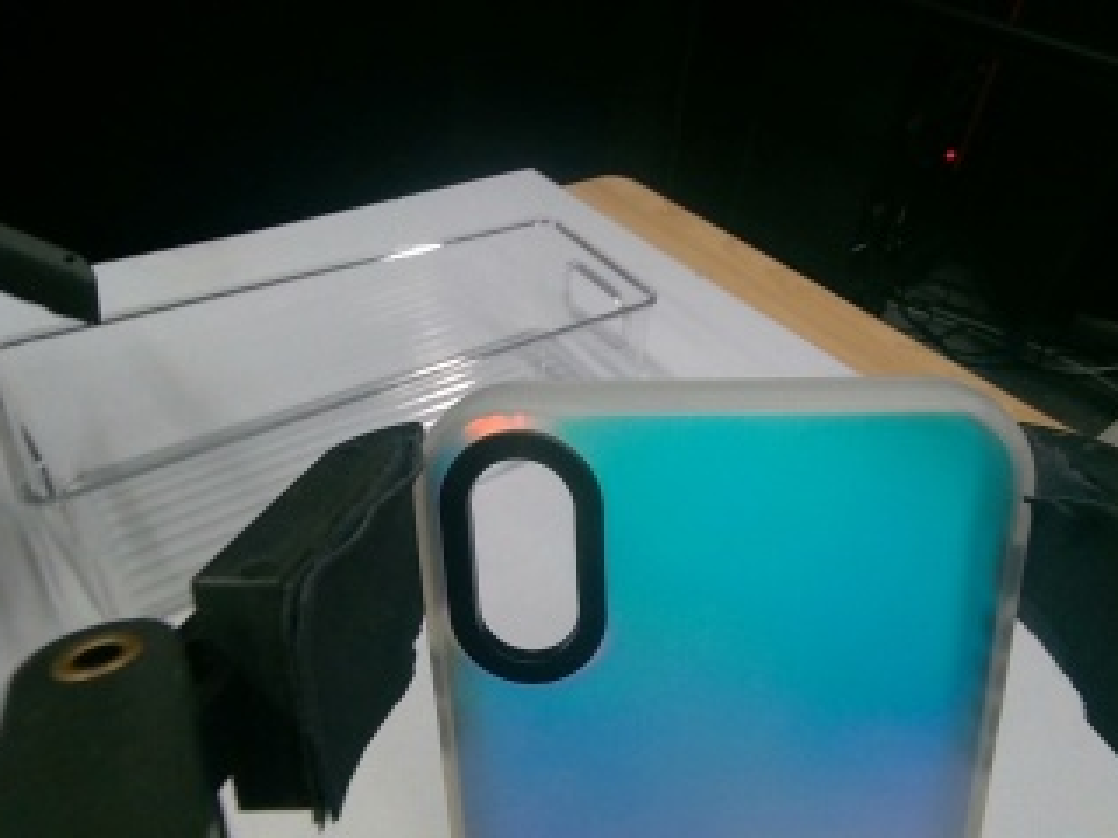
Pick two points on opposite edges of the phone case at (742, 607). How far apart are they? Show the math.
Real span ~ 6.5 cm
Opposite edges: (427, 607), (1014, 607)
Span in the image = 1014 - 427 = 587 px
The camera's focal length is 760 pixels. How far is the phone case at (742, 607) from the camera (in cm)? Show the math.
Depth = focal length * real span / span in the image = 760 * 6.5 / 587 = 8.4 cm
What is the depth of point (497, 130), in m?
1.201
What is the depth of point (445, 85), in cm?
109.2
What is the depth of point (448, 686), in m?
0.088
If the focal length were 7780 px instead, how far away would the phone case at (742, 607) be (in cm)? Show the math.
Depth = focal length * real span / span in the image = 7780 * 6.5 / 587 = 86.1 cm
